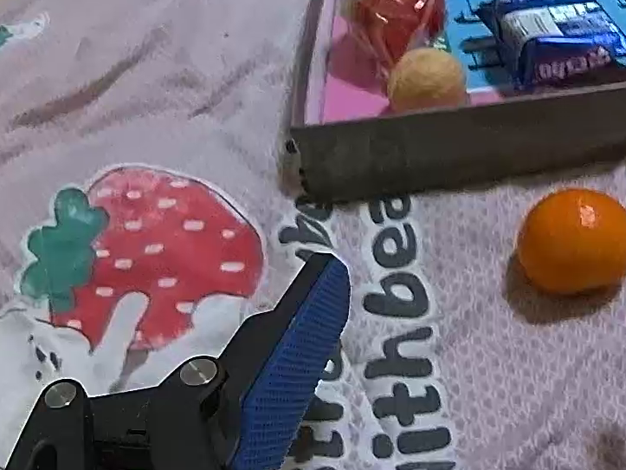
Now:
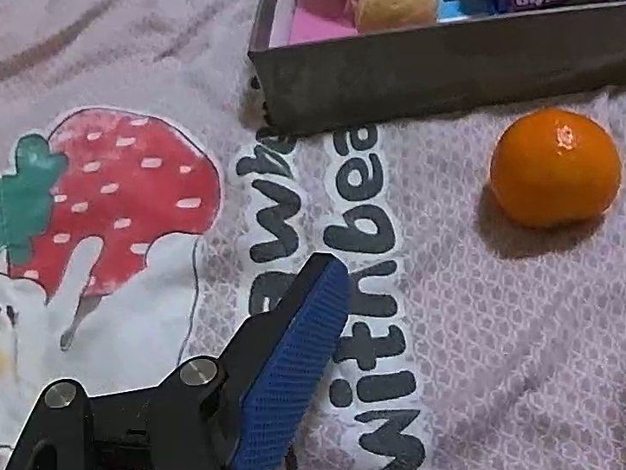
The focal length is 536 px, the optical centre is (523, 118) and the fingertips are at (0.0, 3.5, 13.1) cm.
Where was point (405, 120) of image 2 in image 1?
[437, 192]
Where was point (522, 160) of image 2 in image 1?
[548, 238]
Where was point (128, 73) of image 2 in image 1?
[162, 128]
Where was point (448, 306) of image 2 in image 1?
[480, 367]
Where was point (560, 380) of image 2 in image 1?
[581, 434]
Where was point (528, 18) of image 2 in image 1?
[552, 99]
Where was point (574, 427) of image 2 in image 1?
out of view
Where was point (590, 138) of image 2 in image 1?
[609, 216]
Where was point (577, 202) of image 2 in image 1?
[597, 273]
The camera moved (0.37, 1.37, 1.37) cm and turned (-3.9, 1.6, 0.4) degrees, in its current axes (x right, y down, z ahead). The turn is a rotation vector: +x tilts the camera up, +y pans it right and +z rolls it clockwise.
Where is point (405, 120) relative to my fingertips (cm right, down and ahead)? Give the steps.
In image 1: (437, 192)
Lens distortion: small
Without the rotation = (437, 192) rotated by (3.9, -1.6, -0.4) degrees = (423, 156)
Disparity in y = 156 - 120 = 36 px
Pixels from centre = 156 - 118 = 38 px
Depth = (focal length * move down - pixels from centre * move ahead) / disparity = (536 * 1.37 - 38 * 1.37) / 36 = (734.32 - 52.06) / 36 = 682.26 / 36 = 19.0 cm
Right of the camera = (x - centre x) * depth / focal length = (405 - 523) * 19.0 / 536 = -4.2 cm
Down from the camera = (y - centre y) * depth / focal length = (120 - 118) * 19.0 / 536 = 0.1 cm
Offset = (right, down, depth) - fingertips = (-4.2, 0.1, 19.0) - (0.0, 3.5, 13.1) = (-4.2, -3.4, 5.9) cm
Between the fingers? no
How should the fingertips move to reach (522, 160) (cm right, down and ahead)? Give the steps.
In image 1: (548, 238)
Lens distortion: small
Without the rotation = (548, 238) rotated by (3.9, -1.6, -0.4) degrees = (533, 200)
Disparity in y = 200 - 160 = 40 px
Pixels from centre = 200 - 118 = 82 px
Depth = (focal length * move down - pixels from centre * move ahead) / disparity = (536 * 1.37 - 82 * 1.37) / 40 = (734.32 - 112.34) / 40 = 621.98 / 40 = 15.5 cm
Right of the camera = (x - centre x) * depth / focal length = (522 - 523) * 15.5 / 536 = 0.0 cm
Down from the camera = (y - centre y) * depth / focal length = (160 - 118) * 15.5 / 536 = 1.2 cm
Offset = (right, down, depth) - fingertips = (0.0, 1.2, 15.5) - (0.0, 3.5, 13.1) = (0.0, -2.3, 2.4) cm
Between the fingers? no
